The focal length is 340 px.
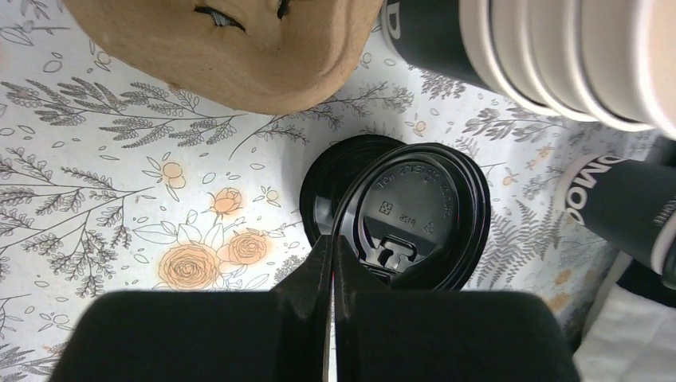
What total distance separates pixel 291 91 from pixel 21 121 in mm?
150

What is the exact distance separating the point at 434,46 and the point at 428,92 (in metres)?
0.086

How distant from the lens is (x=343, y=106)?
226 mm

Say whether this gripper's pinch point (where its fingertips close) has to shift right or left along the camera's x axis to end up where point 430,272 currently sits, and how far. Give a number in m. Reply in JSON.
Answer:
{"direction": "right", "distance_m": 0.051}

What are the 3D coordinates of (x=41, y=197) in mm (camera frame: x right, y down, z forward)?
(-168, 2, 191)

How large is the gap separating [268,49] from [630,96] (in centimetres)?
13.9

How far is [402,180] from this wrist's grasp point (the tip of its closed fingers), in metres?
0.046

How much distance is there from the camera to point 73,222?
20.1 cm

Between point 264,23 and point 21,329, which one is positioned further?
point 21,329

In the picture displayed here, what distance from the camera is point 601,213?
0.921ft

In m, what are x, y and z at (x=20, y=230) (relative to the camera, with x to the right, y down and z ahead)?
(-0.183, 0.020, 0.194)

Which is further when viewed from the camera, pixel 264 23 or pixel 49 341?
pixel 49 341

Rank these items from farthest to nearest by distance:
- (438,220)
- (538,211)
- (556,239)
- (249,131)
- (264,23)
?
(556,239)
(538,211)
(249,131)
(438,220)
(264,23)

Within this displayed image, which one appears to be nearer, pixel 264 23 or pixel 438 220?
pixel 264 23

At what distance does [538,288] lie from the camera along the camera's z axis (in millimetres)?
378

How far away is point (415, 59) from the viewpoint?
0.618ft

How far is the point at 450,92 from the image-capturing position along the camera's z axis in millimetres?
247

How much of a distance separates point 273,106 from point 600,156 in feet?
1.031

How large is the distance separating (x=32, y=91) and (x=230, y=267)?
0.150m

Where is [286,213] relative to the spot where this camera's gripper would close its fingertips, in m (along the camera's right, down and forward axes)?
(-0.035, -0.005, 0.094)

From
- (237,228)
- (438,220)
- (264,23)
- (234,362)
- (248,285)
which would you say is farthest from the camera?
(248,285)

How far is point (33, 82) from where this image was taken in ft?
0.558

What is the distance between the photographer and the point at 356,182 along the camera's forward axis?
15.9 centimetres

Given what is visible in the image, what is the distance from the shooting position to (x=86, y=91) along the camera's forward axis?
178 mm

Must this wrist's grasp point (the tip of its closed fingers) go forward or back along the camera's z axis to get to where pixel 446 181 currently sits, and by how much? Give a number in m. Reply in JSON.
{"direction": "forward", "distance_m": 0.026}

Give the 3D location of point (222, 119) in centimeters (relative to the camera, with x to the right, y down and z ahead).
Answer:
(-7.0, -4.5, 20.5)

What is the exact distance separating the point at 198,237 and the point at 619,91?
226mm
